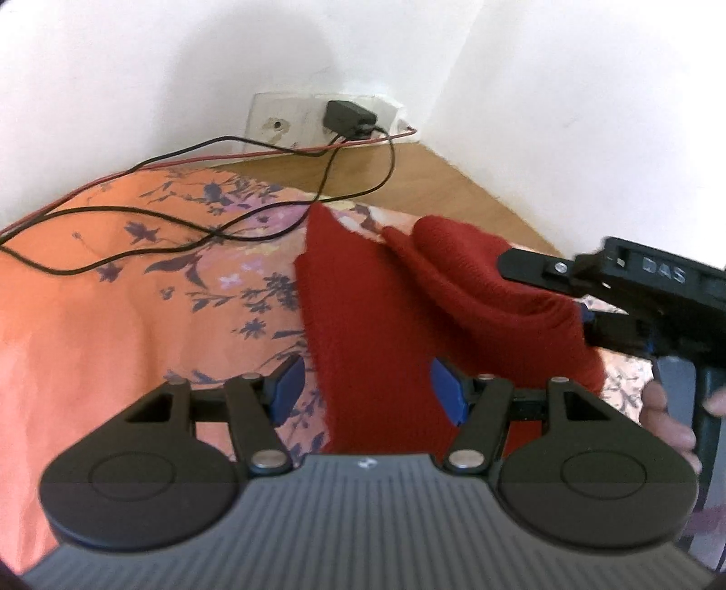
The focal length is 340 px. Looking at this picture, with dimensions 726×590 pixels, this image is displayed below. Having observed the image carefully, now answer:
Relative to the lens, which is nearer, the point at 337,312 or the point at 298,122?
the point at 337,312

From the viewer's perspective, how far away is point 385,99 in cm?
49.3

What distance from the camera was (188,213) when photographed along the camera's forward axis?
291mm

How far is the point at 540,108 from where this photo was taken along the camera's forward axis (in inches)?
19.90

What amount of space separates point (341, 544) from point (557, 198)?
0.657 m

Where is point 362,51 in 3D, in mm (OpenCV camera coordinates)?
(-8, -335, 411)

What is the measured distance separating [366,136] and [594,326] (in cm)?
36.0

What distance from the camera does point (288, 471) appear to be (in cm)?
5.8

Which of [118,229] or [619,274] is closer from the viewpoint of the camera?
[619,274]

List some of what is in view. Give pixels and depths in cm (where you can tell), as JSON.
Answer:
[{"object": "red knitted sweater", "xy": [363, 327]}, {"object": "thick roll", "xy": [477, 272]}, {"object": "orange floral bedspread", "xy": [113, 318], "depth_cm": 19.5}, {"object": "black plug", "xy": [350, 118], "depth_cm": 42.1}, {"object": "wooden floor strip", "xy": [431, 182], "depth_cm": 57.1}]

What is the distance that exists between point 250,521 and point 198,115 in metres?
0.397

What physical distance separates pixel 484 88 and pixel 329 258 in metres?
0.524

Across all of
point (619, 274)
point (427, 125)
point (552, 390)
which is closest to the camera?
point (552, 390)

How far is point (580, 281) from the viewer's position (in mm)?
159

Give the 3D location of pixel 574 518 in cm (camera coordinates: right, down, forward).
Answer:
(3.5, 4.0, 3.8)

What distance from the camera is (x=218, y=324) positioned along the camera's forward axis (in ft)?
0.778

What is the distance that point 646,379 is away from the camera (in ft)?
1.286

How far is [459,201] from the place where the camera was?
55.7 cm
